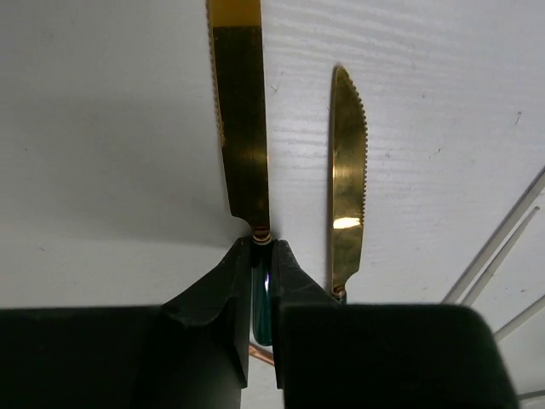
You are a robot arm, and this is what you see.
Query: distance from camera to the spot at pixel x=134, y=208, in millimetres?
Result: 127 millimetres.
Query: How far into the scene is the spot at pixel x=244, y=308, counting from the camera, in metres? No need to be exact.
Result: 0.09 metres.
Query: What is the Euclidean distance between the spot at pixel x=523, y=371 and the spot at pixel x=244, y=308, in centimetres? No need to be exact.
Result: 39 centimetres.
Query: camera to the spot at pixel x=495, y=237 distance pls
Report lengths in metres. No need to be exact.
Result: 0.18 metres.
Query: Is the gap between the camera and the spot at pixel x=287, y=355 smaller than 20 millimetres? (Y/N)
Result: N.
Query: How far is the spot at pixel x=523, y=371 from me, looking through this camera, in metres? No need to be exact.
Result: 0.34 metres.
